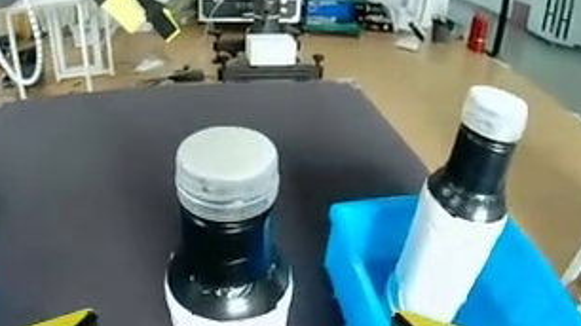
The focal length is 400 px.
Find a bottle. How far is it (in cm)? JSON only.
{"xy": [228, 273], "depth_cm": 16.4}
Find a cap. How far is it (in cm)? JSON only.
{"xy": [228, 165], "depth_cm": 14.5}
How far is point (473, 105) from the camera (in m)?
0.206
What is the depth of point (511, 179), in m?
1.853
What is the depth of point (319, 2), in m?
3.681
